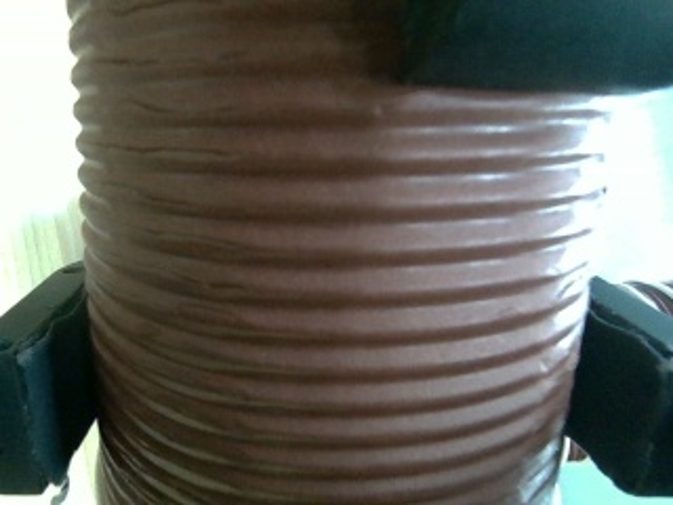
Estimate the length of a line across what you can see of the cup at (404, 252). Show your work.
Actual span ≈ 6.5 cm
Edge pixels: (87, 252), (587, 252)
Span in the image = 587 - 87 = 500 px
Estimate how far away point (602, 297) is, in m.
0.072
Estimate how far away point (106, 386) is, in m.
0.067
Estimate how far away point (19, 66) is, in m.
0.185
